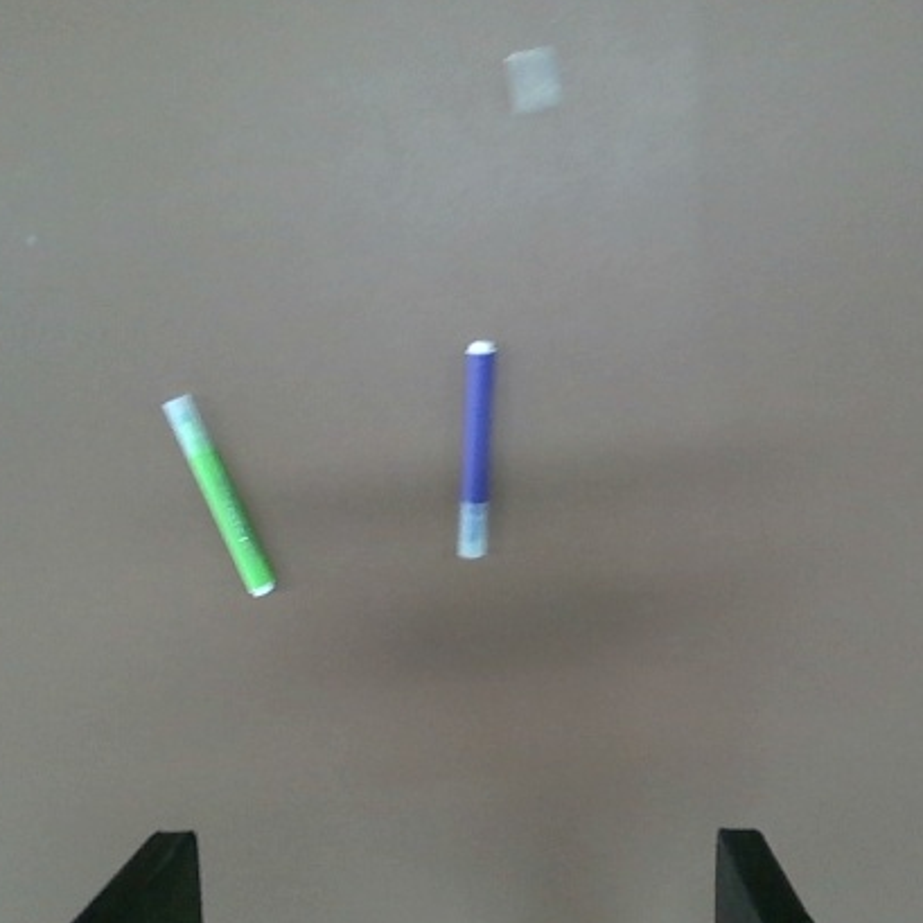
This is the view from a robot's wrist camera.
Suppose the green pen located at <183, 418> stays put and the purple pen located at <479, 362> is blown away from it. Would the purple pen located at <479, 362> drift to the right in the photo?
Yes
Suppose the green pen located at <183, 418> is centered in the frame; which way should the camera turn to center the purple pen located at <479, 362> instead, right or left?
Right
